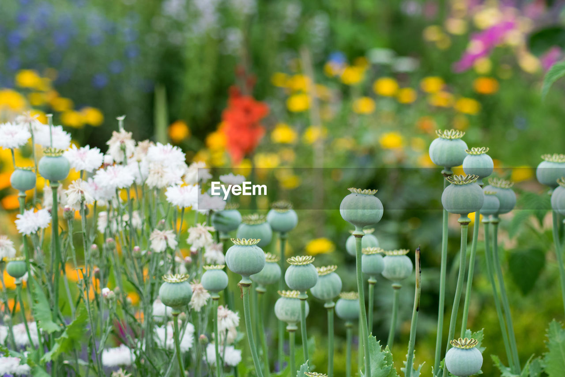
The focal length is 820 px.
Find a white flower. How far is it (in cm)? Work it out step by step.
Location: (84, 158)
Edges: (62, 154), (103, 161)
Size in the image = sqrt((103 - 62)^2 + (161 - 154)^2) = 42 px
Actual size ≈ 4.3 cm
Depth = focal length * actual size / size in the image = 820 * 4.3 / 42 = 84.0 cm
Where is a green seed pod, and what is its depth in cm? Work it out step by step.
Location: (361, 207)
Edges: (339, 205), (382, 211)
Size in the image = sqrt((382 - 339)^2 + (211 - 205)^2) = 43 px
Actual size ≈ 3.7 cm
Depth = focal length * actual size / size in the image = 820 * 3.7 / 43 = 70.6 cm
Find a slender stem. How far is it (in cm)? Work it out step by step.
Location: (504, 298)
Edges: (491, 221), (517, 372)
Size in the image = sqrt((517 - 491)^2 + (372 - 221)^2) = 153 px
Actual size ≈ 16.5 cm
Depth = focal length * actual size / size in the image = 820 * 16.5 / 153 = 88.4 cm
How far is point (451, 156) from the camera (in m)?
0.744
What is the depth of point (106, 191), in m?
0.865
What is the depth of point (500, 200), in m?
0.840
